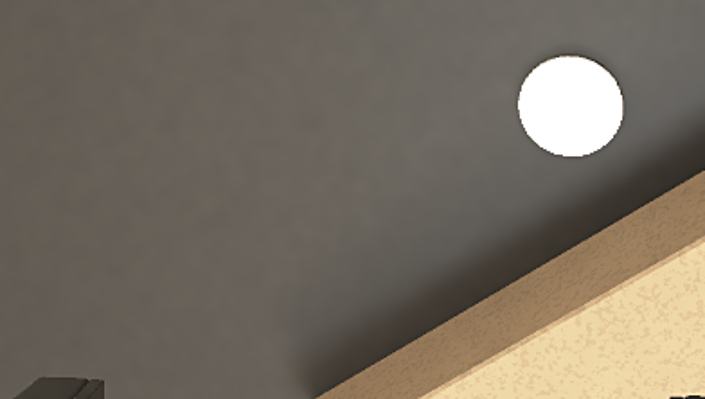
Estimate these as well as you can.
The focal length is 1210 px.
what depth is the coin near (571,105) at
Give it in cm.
25.5 cm.
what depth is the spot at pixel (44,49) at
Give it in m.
0.285 m.
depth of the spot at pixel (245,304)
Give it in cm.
29.7 cm.
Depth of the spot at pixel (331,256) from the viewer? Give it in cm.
28.6 cm.
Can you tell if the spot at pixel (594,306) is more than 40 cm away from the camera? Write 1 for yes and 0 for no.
0
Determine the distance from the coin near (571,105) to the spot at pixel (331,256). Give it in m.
0.069 m.
